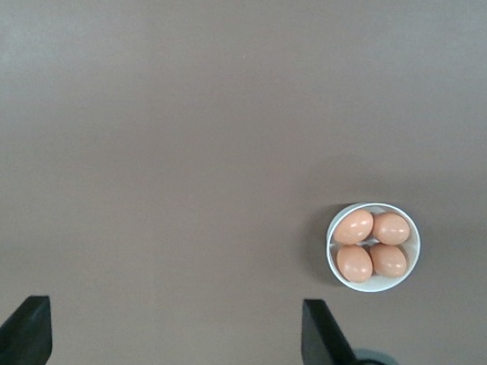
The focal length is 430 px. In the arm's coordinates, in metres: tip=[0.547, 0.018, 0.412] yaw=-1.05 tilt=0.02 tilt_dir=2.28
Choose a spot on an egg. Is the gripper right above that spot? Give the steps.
Egg: pixel (354, 263)
Going straight down, the gripper lands at: (204, 159)
Offset right in the image ≈ 0.190 m
Offset up in the image ≈ -0.130 m
Image right, in the arm's axes = (cos(yaw), sin(yaw)) = (cos(-1.05), sin(-1.05)) = (0.498, -0.867)
Image up, in the arm's axes = (-sin(yaw), cos(yaw)) = (0.867, 0.498)
Move = offset right * image right + offset up * image up = 0.190 * (0.498, -0.867) + (-0.130) * (0.867, 0.498) = (-0.018, -0.229) m
New position = tip + move = (0.547, 0.018) + (-0.018, -0.229) = (0.529, -0.211) m
Length of the move = sqrt((-0.018)^2 + (-0.229)^2) = 0.230 m
Lined up (within 0.02 m)? 0.230 >= 0.02, so no
